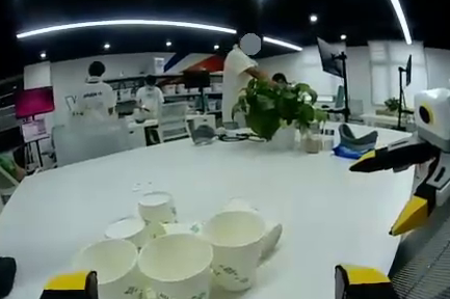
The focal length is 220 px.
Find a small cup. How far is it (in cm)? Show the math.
Location: (155, 205)
Edges: (138, 207), (174, 207)
Apparent size = 174 - 138 = 36 px
Actual size ~ 5.3 cm
Distance from the camera = focal length * actual size / apparent size = 220 * 5.3 / 36 = 32.4 cm
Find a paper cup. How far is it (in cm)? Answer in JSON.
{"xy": [236, 232], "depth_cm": 25.0}
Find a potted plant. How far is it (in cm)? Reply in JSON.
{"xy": [270, 107], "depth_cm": 78.7}
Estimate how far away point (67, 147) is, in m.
0.974
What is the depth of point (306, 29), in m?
4.221
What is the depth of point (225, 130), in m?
1.309
